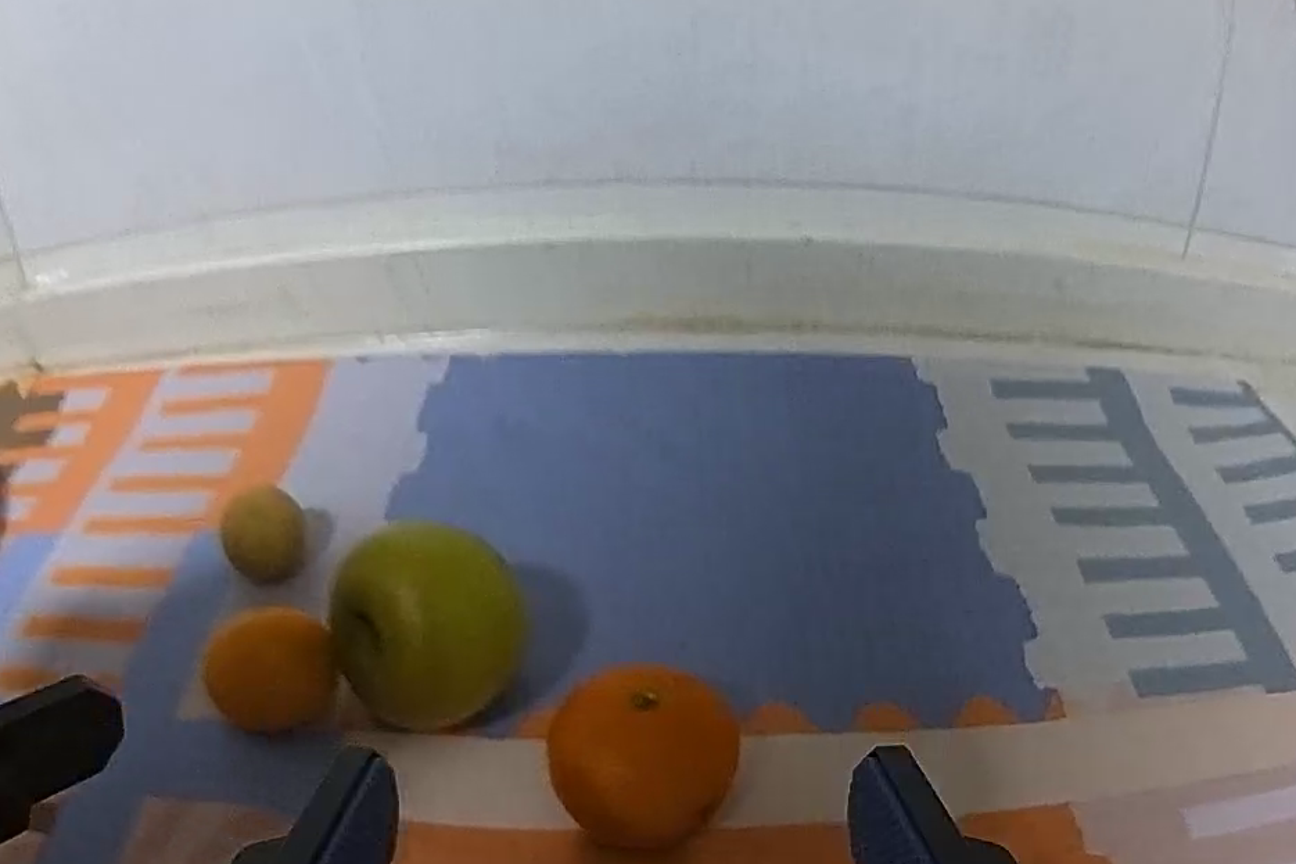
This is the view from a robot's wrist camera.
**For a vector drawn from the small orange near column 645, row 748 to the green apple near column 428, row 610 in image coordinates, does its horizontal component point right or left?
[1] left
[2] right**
1

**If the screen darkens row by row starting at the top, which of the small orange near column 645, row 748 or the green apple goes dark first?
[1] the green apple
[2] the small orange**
1

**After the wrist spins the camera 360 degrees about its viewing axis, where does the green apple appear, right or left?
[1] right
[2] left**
2

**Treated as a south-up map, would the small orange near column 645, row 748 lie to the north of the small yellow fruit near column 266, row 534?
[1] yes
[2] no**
1

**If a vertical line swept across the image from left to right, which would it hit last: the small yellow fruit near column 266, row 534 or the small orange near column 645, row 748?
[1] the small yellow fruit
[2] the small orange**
2

